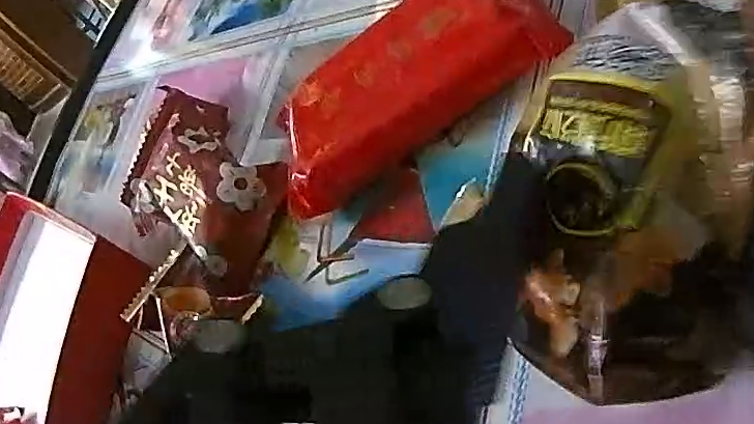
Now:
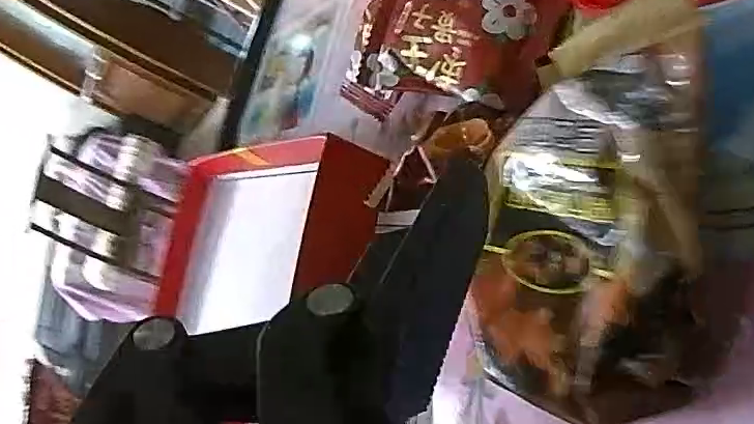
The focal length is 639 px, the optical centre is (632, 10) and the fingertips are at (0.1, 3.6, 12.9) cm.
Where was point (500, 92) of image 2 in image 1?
[226, 256]
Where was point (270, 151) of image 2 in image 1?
[65, 215]
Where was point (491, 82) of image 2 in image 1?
[218, 245]
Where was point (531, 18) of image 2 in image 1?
[260, 192]
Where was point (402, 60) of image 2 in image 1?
[155, 196]
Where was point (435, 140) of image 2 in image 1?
[167, 297]
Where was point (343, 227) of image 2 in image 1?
[101, 333]
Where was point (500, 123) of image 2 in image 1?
[215, 299]
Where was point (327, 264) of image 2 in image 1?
[88, 356]
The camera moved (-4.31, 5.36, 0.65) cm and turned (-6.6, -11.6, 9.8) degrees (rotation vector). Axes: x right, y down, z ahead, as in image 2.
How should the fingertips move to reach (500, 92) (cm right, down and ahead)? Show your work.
Same point in image 1: (226, 256)
Lens distortion: too large to triangulate
Estimated depth ≈ 19.5 cm
Right of the camera = (x - centre x) · depth / focal length = (500 - 632) · 19.5 / 639 = -4.0 cm
Down from the camera = (y - centre y) · depth / focal length = (92 - 10) · 19.5 / 639 = 2.5 cm
Offset = (right, down, depth) - fingertips = (-4.0, 2.5, 19.5) - (0.1, 3.6, 12.9) = (-4.1, -1.1, 6.6) cm
Between the fingers? no
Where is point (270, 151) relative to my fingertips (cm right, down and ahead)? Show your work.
Same point in image 1: (65, 215)
Lens distortion: too large to triangulate
Estimated depth ≈ 27.7 cm
Right of the camera ≈ -18.1 cm
Down from the camera ≈ 7.1 cm
Offset = (right, down, depth) - fingertips = (-18.1, 7.1, 27.7) - (0.1, 3.6, 12.9) = (-18.2, 3.5, 14.8) cm
Between the fingers? no
